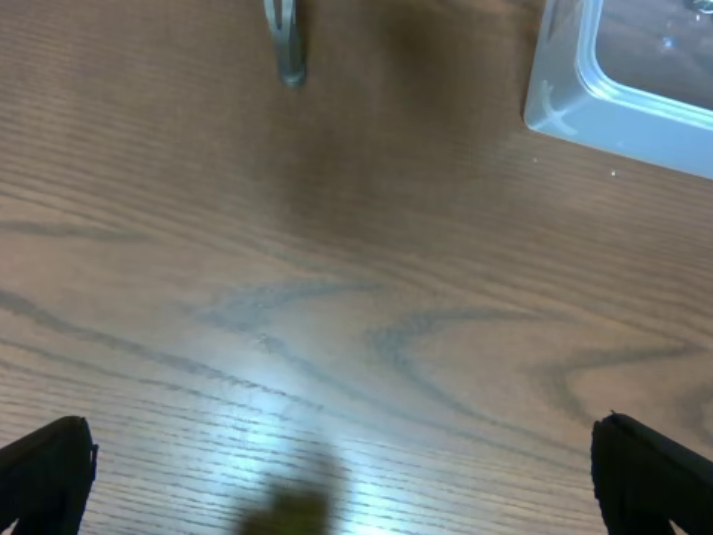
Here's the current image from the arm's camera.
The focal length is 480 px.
Estimate depth: the point at (358, 250).
[1] 0.586 m
[2] 0.304 m
[3] 1.130 m
[4] 0.158 m
2
From where this photo was taken, how far away is the point at (588, 49)?
[1] 0.214 m
[2] 0.107 m
1
Give me the depth of the point at (688, 330).
[1] 0.668 m
[2] 0.317 m
2
